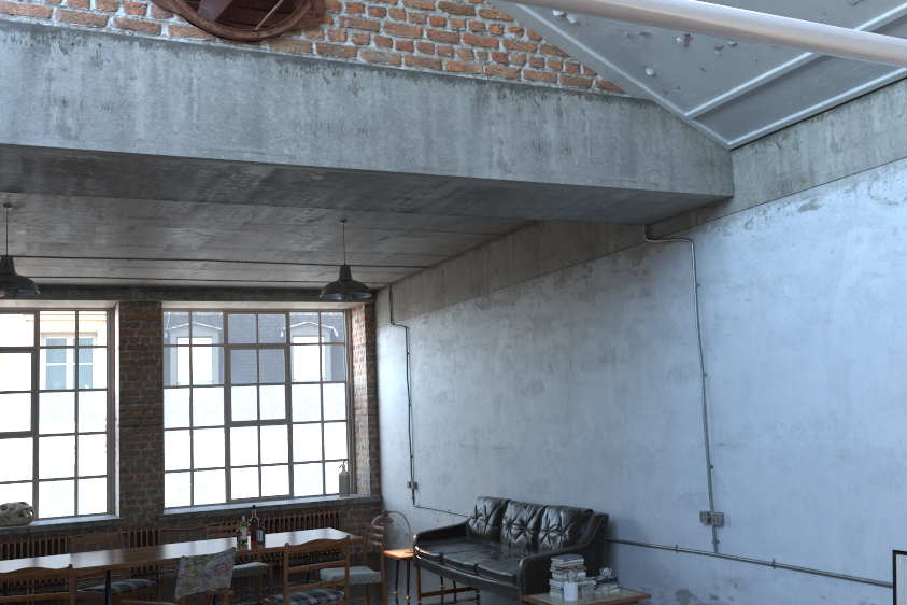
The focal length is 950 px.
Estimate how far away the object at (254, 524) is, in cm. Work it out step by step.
Endpoints: (254, 505), (254, 547)
Real size: about 37.0 cm
Size in the image = 547 - 505 = 42 px
Depth = focal length * real size / size in the image = 950 * 37.0 / 42 = 836.9 cm
